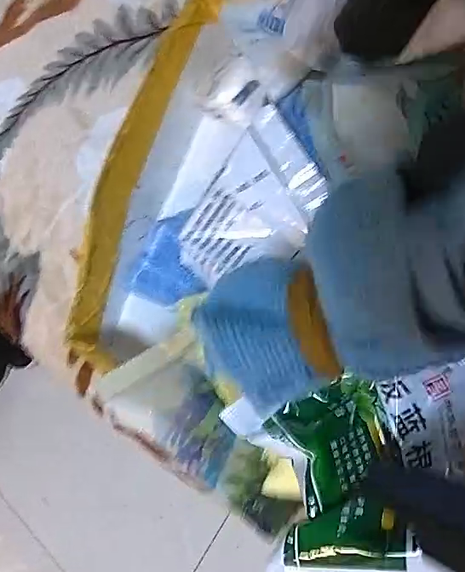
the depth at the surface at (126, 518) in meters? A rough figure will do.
around 0.74 m
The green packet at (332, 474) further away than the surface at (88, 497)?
no
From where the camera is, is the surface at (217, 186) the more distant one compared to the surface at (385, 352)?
yes
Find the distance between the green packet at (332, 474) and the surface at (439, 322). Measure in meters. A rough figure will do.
around 0.06 m
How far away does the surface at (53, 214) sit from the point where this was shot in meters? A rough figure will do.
around 0.30 m
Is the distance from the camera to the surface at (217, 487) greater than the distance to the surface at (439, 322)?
yes
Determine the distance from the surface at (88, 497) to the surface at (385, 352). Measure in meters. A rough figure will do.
around 0.80 m
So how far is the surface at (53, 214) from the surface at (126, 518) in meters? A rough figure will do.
around 0.59 m
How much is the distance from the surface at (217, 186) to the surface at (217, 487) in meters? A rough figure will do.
around 0.10 m
